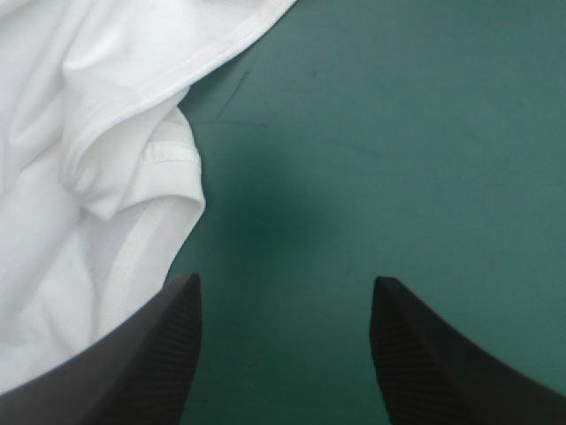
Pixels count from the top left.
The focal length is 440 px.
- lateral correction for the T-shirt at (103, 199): 9.1 centimeters left
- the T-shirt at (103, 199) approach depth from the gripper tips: 10.0 centimeters
